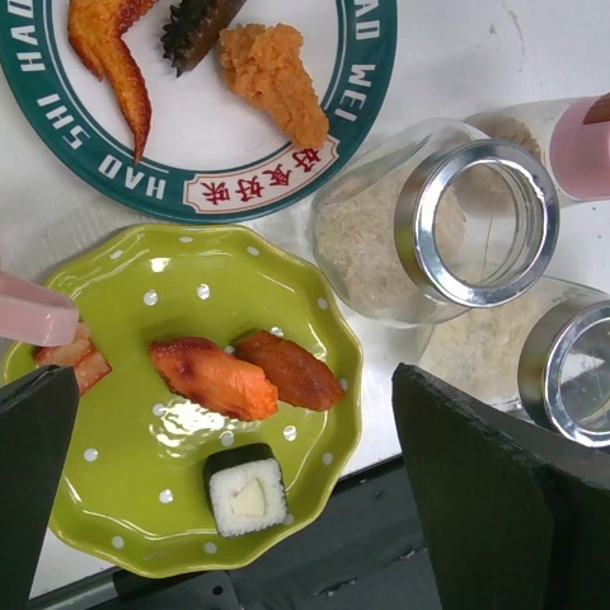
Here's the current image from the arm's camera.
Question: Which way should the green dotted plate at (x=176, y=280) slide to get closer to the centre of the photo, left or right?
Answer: right

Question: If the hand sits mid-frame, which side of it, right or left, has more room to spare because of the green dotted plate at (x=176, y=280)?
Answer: right

